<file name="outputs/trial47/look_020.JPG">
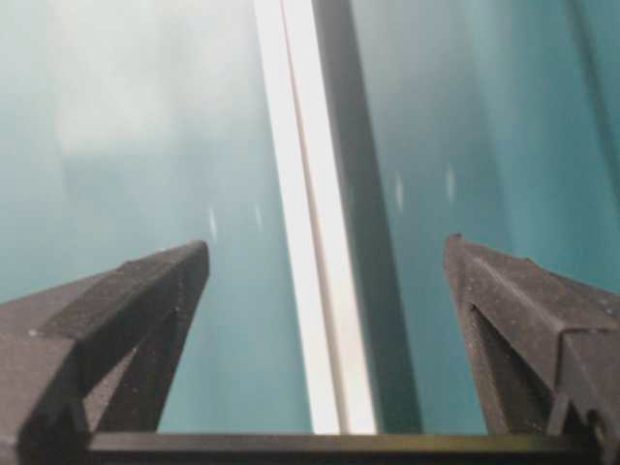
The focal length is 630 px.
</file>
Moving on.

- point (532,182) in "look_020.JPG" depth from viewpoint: 365 millimetres
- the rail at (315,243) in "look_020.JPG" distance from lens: 367 millimetres
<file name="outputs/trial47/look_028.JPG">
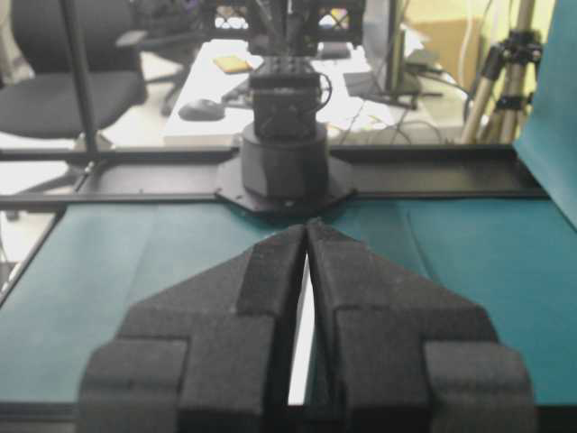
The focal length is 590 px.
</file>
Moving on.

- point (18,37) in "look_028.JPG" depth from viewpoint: 1927 millimetres
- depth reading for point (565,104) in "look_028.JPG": 781 millimetres
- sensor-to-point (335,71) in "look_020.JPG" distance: 398 millimetres
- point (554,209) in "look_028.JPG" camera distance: 814 millimetres
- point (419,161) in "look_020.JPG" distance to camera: 377 millimetres
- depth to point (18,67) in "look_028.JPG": 2009 millimetres
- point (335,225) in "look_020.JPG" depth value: 371 millimetres
